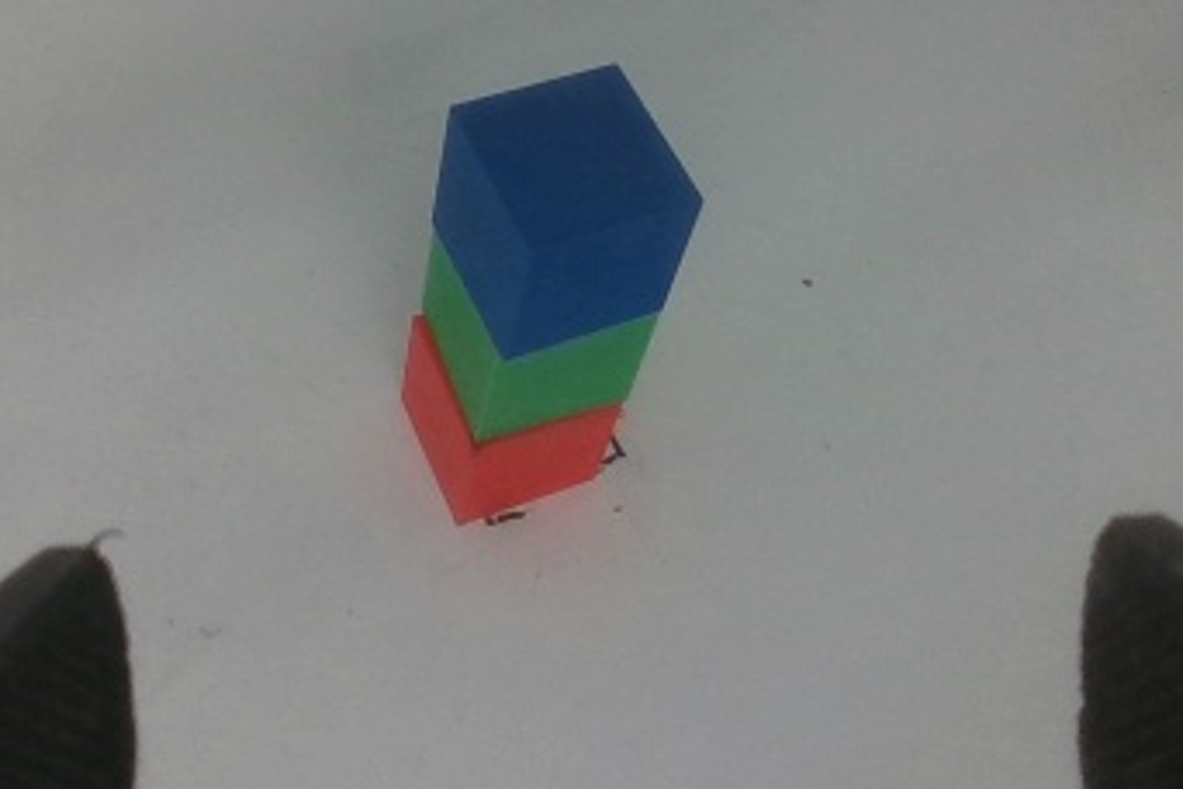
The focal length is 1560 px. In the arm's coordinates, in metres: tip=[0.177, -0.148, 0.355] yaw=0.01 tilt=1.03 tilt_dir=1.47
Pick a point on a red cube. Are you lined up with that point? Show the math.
Red cube: pixel (503, 448)
Going straight down, the gripper lands: below the picture
Error right in the picture ≈ 0.026 m
Error up in the picture ≈ 0.178 m
Picture right, in the arm's axes = (cos(yaw), sin(yaw)) = (cos(0.01), sin(0.01)) = (1.000, 0.010)
Picture up, in the arm's axes = (-sin(yaw), cos(yaw)) = (-0.010, 1.000)
Move = error right × picture right + error up × picture up = 0.026 × (1.000, 0.010) + 0.178 × (-0.010, 1.000) = (0.024, 0.178) m
Target = tip + move = (0.177, -0.148) + (0.024, 0.178) = (0.201, 0.030) m
Length of the move = √(0.024² + 0.178²) = 0.180 m
Lined up (within 0.02 m)? 0.180 ≥ 0.02, so no
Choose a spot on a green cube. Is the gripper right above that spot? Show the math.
Green cube: pixel (530, 368)
Going straight down, the gripper lands: below the picture
Error right in the picture ≈ 0.029 m
Error up in the picture ≈ 0.179 m
Picture right, in the arm's axes = (cos(yaw), sin(yaw)) = (cos(0.01), sin(0.01)) = (1.000, 0.010)
Picture up, in the arm's axes = (-sin(yaw), cos(yaw)) = (-0.010, 1.000)
Move = error right × picture right + error up × picture up = 0.029 × (1.000, 0.010) + 0.179 × (-0.010, 1.000) = (0.027, 0.179) m
Target = tip + move = (0.177, -0.148) + (0.027, 0.179) = (0.204, 0.031) m
Length of the move = √(0.027² + 0.179²) = 0.181 m
Lined up (within 0.02 m)? 0.181 ≥ 0.02, so no
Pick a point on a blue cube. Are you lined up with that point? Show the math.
Blue cube: pixel (569, 216)
Going straight down, the gripper lands: below the picture
Error right in the picture ≈ 0.031 m
Error up in the picture ≈ 0.188 m
Picture right, in the arm's axes = (cos(yaw), sin(yaw)) = (cos(0.01), sin(0.01)) = (1.000, 0.010)
Picture up, in the arm's axes = (-sin(yaw), cos(yaw)) = (-0.010, 1.000)
Move = error right × picture right + error up × picture up = 0.031 × (1.000, 0.010) + 0.188 × (-0.010, 1.000) = (0.029, 0.188) m
Target = tip + move = (0.177, -0.148) + (0.029, 0.188) = (0.206, 0.040) m
Length of the move = √(0.029² + 0.188²) = 0.190 m
Lined up (within 0.02 m)? 0.190 ≥ 0.02, so no
